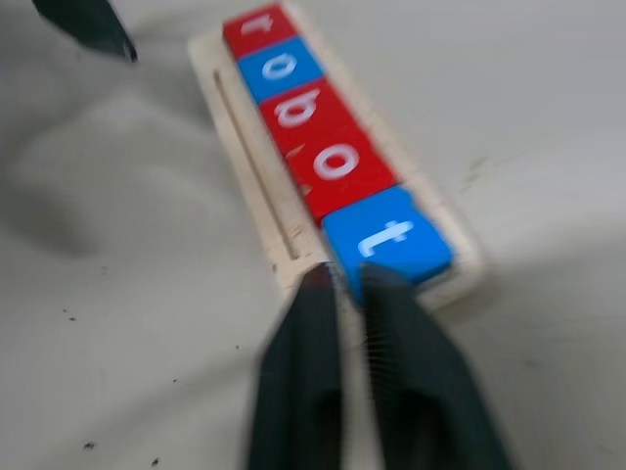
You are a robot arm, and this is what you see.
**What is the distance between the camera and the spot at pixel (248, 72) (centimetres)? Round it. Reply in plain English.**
The distance between the lens and the spot at pixel (248, 72) is 16 cm.

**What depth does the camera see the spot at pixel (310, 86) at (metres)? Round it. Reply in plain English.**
The depth of the spot at pixel (310, 86) is 0.15 m.

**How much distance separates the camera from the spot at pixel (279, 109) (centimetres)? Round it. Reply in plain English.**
The depth of the spot at pixel (279, 109) is 15 cm.

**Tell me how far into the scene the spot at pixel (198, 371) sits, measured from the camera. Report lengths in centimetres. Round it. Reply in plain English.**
The estimated depth of the spot at pixel (198, 371) from the camera is 12 cm.

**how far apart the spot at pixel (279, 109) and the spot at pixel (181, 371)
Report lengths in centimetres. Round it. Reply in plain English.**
Measured in 3D, the distance from the spot at pixel (279, 109) to the spot at pixel (181, 371) is 10 cm.

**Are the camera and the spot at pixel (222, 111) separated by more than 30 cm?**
Nope

